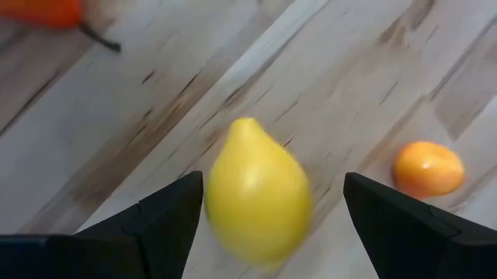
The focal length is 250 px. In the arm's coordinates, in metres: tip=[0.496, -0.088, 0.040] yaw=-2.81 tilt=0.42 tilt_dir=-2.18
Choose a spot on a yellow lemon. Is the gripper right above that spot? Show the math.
Yellow lemon: pixel (258, 190)
Going straight down, the gripper lands at: (273, 185)
Offset right in the image ~ -0.015 m
Offset up in the image ~ 0.004 m
Image right, in the arm's axes = (cos(yaw), sin(yaw)) = (cos(-2.81), sin(-2.81)) = (-0.946, -0.326)
Image up, in the arm's axes = (-sin(yaw), cos(yaw)) = (0.326, -0.946)
Move = offset right * image right + offset up * image up = -0.015 * (-0.946, -0.326) + 0.004 * (0.326, -0.946) = (0.015, 0.001) m
Goal = tip + move = (0.496, -0.088) + (0.015, 0.001) = (0.511, -0.087) m
Length of the move = sqrt(0.015**2 + 0.001**2) = 0.015 m
Lined up (within 0.02 m)? 0.015 < 0.02, so yes
